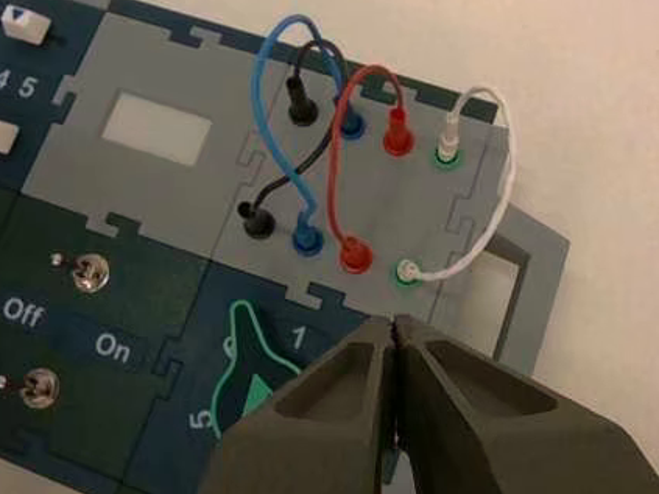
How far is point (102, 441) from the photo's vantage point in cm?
28.5

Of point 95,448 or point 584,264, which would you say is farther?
point 584,264

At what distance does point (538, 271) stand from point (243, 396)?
0.132 metres

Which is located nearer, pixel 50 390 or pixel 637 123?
pixel 50 390

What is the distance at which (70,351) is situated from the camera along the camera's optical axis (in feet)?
0.966

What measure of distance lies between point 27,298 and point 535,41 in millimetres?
307

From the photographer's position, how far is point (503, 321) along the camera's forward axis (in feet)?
0.953

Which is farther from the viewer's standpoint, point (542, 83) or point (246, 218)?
point (542, 83)

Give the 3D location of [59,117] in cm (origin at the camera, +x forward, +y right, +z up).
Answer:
(31.8, -12.8, 6.2)

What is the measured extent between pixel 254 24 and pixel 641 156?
0.242m

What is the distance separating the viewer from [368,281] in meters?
0.285

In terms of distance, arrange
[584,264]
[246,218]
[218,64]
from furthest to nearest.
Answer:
[584,264] → [218,64] → [246,218]

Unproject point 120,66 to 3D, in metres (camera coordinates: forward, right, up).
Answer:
(0.320, -0.100, 0.087)

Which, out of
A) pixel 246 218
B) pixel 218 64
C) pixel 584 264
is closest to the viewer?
pixel 246 218

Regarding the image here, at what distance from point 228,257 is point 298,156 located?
55mm

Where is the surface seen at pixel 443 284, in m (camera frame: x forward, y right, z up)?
(0.281, 0.049, -0.016)

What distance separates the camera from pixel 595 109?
1.219 ft

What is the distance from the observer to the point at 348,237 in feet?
0.923

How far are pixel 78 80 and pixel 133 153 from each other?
4.9 cm

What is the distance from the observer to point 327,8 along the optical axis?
0.404m

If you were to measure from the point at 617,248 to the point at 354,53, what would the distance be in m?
0.189

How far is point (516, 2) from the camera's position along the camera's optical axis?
39.1cm

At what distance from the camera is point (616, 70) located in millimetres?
375
